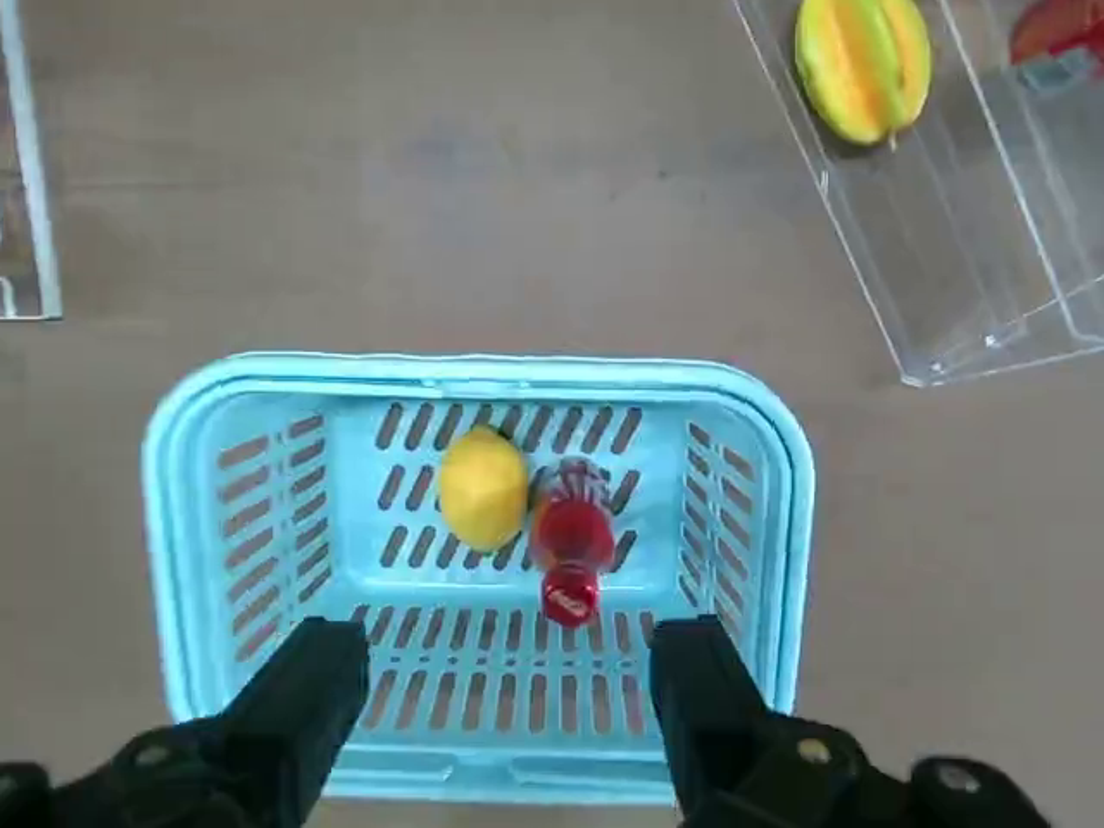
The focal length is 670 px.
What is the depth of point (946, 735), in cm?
54.2
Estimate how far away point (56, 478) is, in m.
0.510
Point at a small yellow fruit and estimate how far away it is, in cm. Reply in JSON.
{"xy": [485, 489], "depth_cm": 44.5}
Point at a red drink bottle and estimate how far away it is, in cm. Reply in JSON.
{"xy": [570, 526], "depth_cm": 37.9}
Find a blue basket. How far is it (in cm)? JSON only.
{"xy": [468, 366], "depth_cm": 30.9}
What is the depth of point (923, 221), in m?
0.462
